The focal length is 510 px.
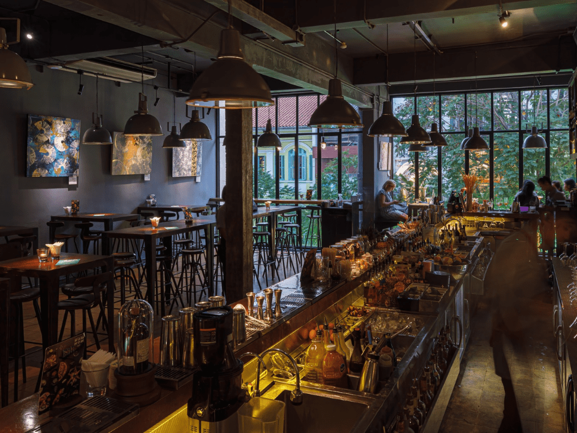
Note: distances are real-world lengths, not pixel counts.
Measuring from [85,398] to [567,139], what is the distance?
1196 cm

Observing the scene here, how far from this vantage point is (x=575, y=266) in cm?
505

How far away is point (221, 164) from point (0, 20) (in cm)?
697

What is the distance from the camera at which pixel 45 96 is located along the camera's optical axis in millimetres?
8336

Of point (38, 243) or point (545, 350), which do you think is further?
point (38, 243)

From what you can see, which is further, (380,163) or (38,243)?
(380,163)

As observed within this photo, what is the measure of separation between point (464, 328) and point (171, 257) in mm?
3963

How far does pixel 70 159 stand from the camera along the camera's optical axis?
8719 millimetres

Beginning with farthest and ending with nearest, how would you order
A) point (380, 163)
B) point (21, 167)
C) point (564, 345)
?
point (380, 163) → point (21, 167) → point (564, 345)

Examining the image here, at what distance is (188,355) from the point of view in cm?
205

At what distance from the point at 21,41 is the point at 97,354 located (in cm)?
711

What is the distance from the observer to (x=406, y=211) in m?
11.8

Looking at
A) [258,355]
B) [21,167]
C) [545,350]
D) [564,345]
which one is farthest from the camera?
[21,167]

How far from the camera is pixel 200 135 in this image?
700 cm

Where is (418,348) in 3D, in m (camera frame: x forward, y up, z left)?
(2.87, -0.75, -0.74)

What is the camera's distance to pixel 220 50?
2158mm

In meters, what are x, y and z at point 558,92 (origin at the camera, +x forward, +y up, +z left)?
(11.32, 2.78, -6.06)

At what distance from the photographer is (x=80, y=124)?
905 centimetres

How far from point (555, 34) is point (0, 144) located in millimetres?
8776

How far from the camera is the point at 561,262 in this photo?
5680mm

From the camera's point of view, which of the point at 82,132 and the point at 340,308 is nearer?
the point at 340,308

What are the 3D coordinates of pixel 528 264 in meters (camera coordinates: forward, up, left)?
(7.68, -0.73, -3.65)

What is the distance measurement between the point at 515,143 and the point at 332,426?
36.3 feet
